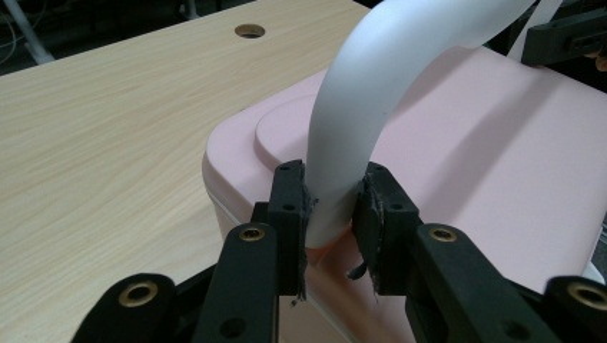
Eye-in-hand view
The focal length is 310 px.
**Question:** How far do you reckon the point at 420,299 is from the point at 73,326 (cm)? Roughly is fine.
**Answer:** Approximately 25 centimetres

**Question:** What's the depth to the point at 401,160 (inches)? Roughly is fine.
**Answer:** Approximately 5 inches

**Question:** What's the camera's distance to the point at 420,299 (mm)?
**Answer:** Approximately 69 millimetres

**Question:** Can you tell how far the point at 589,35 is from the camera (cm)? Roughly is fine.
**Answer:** Approximately 18 centimetres

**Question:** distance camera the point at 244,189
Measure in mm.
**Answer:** Approximately 122 millimetres

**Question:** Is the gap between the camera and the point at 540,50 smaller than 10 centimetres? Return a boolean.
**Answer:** False

